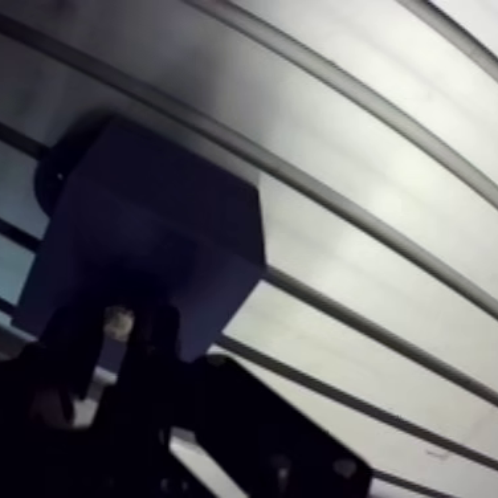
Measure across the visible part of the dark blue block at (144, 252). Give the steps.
Physical size: about 7.3 cm
Edges: (51, 216), (248, 294)
Size in pixels = sqrt((248 - 51)^2 + (294 - 216)^2) = 212 px
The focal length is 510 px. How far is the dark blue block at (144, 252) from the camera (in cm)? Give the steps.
Distance from the camera = focal length * physical size / size in pixels = 510 * 7.3 / 212 = 17.6 cm
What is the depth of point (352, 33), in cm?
19.7
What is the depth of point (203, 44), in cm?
20.5
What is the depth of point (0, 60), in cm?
21.2
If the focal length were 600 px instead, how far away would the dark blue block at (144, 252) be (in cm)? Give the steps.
Distance from the camera = focal length * physical size / size in pixels = 600 * 7.3 / 212 = 20.7 cm
